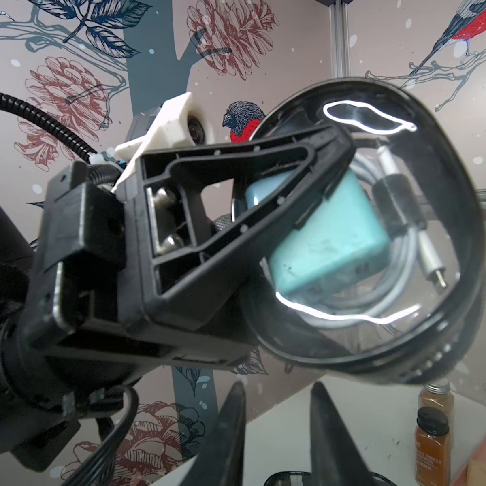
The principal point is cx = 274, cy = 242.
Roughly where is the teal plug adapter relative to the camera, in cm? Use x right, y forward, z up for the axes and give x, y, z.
(1.8, 8.7, -0.4)
